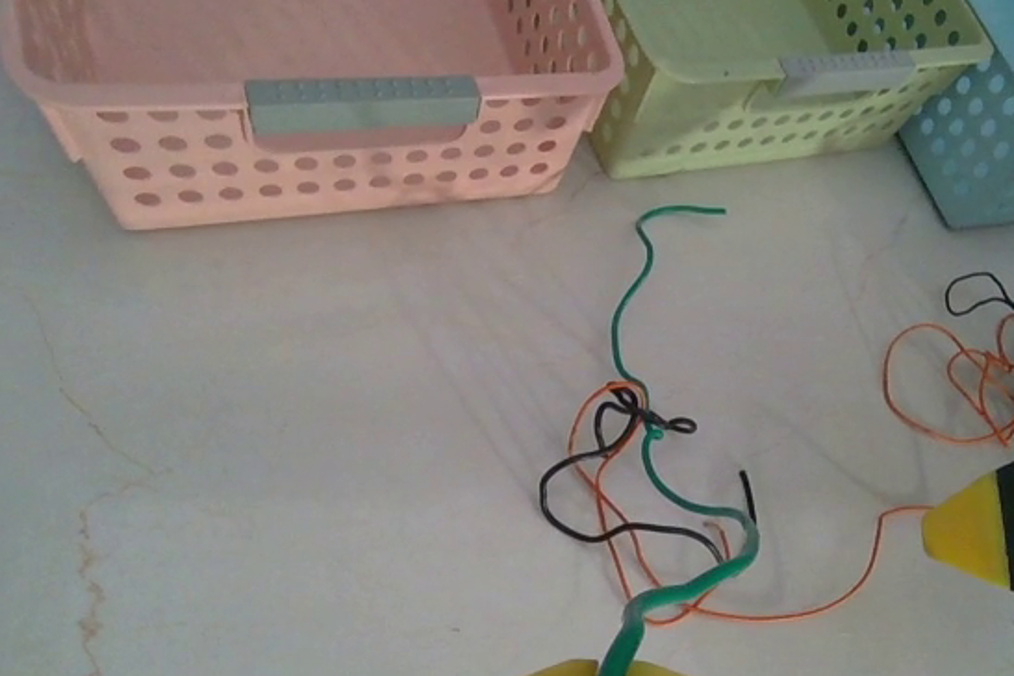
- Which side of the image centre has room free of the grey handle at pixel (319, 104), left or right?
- Right.
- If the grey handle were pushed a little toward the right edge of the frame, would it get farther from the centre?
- No.
